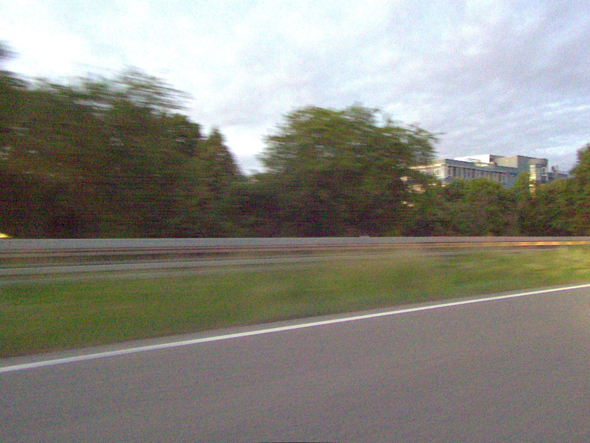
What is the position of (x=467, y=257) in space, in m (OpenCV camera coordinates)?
(5.52, 1.10, 11.58)

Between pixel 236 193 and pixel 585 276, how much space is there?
18160 millimetres

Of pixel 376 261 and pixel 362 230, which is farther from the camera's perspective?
pixel 362 230

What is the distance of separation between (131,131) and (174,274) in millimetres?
14091

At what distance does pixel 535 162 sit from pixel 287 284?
8603 cm

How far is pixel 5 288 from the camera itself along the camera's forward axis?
6.07 meters

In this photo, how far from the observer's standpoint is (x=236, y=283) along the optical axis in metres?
7.06

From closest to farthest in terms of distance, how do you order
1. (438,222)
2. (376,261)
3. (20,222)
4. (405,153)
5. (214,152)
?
(376,261) < (20,222) < (405,153) < (214,152) < (438,222)

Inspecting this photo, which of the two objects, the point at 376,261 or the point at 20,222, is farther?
the point at 20,222

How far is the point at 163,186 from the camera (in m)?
20.2

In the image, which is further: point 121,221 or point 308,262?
point 121,221

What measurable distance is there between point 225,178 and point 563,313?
27.1m

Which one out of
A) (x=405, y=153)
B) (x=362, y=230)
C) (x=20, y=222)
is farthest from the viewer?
(x=362, y=230)

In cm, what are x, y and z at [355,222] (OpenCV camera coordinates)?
(452, 11, 2724)

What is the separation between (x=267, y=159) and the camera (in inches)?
1115

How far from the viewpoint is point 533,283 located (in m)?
9.18

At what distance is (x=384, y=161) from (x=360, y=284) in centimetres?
1693

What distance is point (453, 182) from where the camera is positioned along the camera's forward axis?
191 feet

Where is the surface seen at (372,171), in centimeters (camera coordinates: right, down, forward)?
(497, -310, 2325)

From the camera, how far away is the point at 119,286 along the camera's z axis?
5.76 metres

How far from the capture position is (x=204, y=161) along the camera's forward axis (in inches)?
1269

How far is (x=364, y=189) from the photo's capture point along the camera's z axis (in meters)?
23.7

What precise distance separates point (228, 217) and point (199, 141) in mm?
16864
